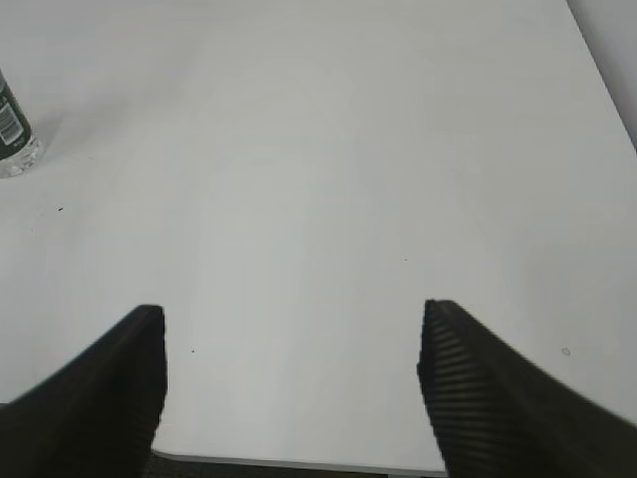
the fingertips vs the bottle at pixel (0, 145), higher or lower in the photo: lower
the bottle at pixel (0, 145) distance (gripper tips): 406 millimeters
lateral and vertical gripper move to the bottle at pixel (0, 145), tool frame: 238 millimeters to the left, 38 millimeters down
